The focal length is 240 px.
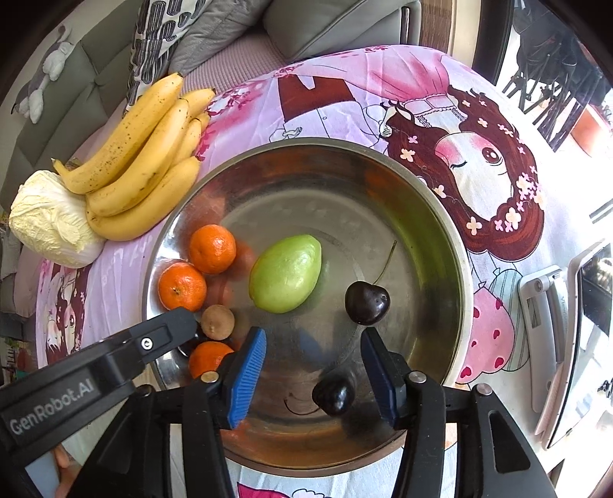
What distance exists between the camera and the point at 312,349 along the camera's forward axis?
150 mm

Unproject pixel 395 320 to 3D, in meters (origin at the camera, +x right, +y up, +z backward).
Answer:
(0.054, -0.032, -0.141)

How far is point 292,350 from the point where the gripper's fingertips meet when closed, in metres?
0.033

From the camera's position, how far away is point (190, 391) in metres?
0.065

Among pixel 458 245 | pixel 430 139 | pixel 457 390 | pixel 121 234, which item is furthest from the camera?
pixel 121 234

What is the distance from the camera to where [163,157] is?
0.175 m

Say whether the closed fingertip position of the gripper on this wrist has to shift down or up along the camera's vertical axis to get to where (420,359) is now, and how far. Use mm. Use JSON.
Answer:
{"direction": "down", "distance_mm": 18}

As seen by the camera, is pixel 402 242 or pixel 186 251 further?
pixel 186 251

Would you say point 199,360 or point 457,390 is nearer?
point 457,390

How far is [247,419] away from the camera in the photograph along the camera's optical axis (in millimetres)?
142

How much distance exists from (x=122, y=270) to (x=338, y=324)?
0.809 feet

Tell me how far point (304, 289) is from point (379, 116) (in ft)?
0.586

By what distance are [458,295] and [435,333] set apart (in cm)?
2.8

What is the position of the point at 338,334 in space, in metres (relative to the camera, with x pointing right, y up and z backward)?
(0.018, -0.042, -0.149)

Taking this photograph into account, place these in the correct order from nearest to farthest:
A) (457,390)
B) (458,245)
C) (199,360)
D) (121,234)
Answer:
(457,390)
(458,245)
(199,360)
(121,234)

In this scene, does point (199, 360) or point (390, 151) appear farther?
point (390, 151)

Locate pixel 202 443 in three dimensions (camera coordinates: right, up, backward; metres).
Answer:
(-0.029, -0.046, -0.045)

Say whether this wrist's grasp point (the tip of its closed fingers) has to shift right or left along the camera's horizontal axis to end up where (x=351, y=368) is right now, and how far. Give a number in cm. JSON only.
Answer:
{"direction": "right", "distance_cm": 2.5}

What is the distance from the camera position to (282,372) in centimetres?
15.0

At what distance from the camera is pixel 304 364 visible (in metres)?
0.149

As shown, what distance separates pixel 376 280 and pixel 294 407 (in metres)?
0.103

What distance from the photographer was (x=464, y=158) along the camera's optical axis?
14.9 cm

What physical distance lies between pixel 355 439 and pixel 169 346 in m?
0.117

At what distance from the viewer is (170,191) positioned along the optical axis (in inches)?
7.90

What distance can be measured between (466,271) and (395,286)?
0.049 m

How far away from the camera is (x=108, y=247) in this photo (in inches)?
8.76

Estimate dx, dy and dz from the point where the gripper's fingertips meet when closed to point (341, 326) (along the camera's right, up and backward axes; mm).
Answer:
(19, 0, -21)
